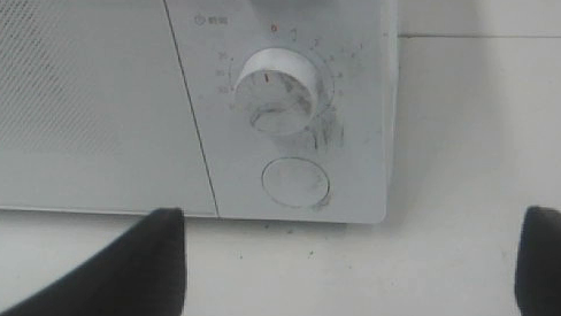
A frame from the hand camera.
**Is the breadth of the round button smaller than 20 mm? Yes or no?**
no

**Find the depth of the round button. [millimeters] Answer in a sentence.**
From the viewpoint of this photo, the round button is 297 mm away.

